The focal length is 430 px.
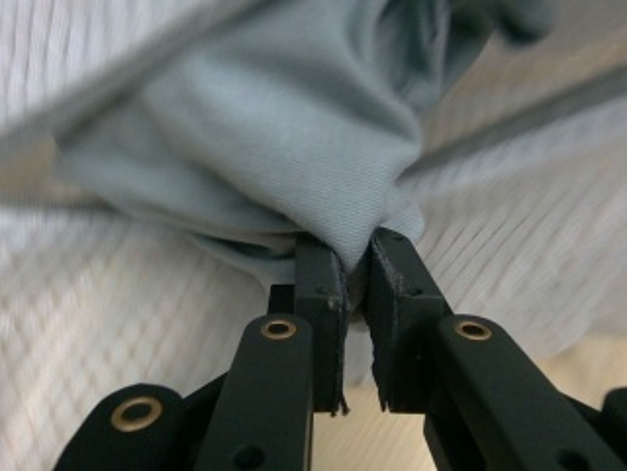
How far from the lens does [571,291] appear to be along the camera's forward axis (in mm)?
150

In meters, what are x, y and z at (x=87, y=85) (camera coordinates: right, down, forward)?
(-0.053, -0.035, 0.098)

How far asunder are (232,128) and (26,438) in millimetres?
83

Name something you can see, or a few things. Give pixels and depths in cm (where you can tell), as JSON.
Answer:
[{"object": "pale grey-blue cloth", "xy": [279, 128], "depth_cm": 9.6}, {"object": "mesh", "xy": [14, 324]}]

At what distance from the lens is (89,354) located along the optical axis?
0.10m

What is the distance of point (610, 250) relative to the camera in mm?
154

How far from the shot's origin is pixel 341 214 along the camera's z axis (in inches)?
3.75

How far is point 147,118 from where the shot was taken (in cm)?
10.6

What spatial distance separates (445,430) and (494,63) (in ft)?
0.41

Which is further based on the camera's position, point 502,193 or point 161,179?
point 502,193

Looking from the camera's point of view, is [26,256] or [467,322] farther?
[26,256]

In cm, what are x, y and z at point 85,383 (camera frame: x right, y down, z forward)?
(-5.4, 3.5, 10.0)

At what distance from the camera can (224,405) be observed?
0.178 ft

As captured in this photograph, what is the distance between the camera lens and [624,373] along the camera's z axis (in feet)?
0.43

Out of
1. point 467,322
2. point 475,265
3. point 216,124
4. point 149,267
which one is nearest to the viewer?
point 467,322

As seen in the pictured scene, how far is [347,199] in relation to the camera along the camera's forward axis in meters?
0.10

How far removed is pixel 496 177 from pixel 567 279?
0.04 metres
